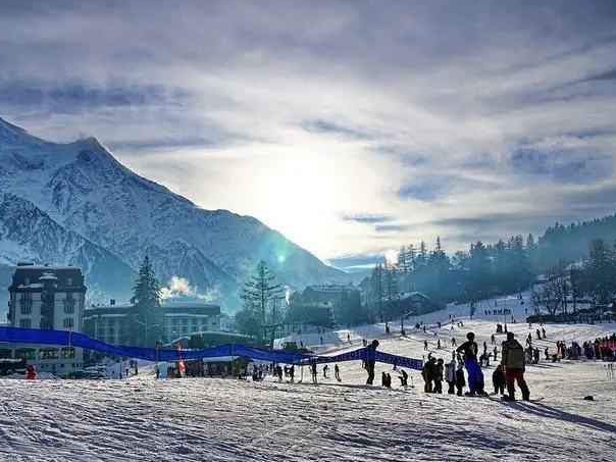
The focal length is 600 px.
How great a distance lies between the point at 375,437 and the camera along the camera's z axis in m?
8.54

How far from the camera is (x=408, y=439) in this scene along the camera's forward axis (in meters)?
8.50

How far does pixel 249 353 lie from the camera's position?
2764 centimetres

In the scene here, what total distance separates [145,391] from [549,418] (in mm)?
8057

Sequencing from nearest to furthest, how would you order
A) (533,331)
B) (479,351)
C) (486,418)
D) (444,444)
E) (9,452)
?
(9,452)
(444,444)
(486,418)
(479,351)
(533,331)

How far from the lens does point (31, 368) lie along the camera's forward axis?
18380mm

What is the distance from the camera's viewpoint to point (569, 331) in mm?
64966

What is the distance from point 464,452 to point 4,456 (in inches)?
220

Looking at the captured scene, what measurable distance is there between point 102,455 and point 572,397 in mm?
14465

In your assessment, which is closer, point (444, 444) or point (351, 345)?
point (444, 444)

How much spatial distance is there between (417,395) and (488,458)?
279 inches

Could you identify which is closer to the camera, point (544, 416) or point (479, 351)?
point (544, 416)

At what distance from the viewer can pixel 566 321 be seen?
255 ft

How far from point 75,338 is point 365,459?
673 inches

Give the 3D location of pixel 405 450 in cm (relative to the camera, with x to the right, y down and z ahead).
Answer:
(127, 287, 787)

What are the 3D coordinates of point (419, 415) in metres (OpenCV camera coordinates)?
(1.96, 3.25, 10.59)

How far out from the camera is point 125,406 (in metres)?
10.1

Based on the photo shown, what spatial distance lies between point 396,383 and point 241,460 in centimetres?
2716

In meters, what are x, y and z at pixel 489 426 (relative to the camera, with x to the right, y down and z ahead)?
(2.87, 3.11, 9.59)

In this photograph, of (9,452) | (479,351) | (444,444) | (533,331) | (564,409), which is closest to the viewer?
(9,452)

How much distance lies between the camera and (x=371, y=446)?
801 cm

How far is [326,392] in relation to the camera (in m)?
14.4

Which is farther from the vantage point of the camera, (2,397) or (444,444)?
(2,397)
